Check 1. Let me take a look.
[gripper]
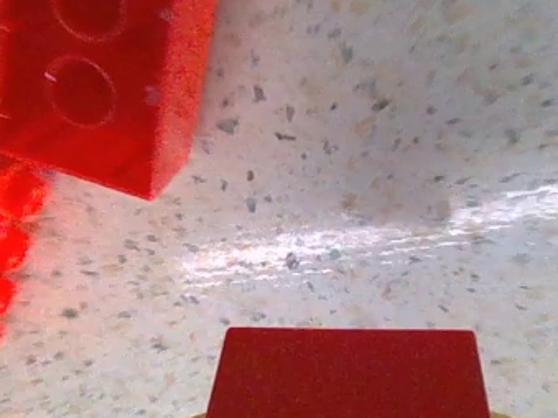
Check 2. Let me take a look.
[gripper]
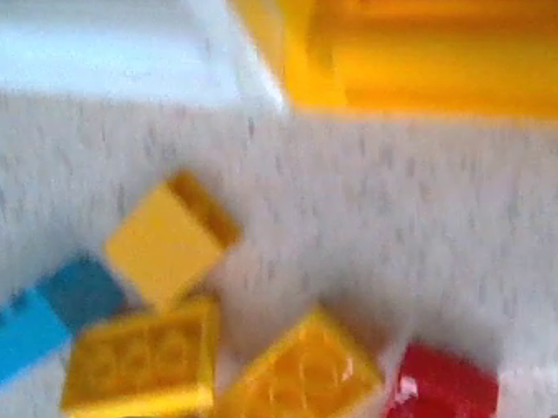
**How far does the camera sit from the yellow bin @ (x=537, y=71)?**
13.0 centimeters.

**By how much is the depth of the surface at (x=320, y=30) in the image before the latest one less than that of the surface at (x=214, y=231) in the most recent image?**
9.6 centimeters.

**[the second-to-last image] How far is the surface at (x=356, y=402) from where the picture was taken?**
8.0 centimeters.

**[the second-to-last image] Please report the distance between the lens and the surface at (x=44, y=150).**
12.1 centimeters.

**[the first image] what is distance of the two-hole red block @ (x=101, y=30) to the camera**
10.8 centimeters.

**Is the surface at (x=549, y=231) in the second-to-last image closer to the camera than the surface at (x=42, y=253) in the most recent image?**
Yes.

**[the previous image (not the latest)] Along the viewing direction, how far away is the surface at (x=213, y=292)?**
15.6 centimeters.

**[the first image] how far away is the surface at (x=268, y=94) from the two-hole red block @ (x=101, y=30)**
3.5 centimeters.

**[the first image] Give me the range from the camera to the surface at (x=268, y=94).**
13.0 centimeters.

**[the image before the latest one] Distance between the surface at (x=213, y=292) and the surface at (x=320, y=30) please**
6.8 centimeters.

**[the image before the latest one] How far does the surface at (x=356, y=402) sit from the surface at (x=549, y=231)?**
7.0 centimeters.

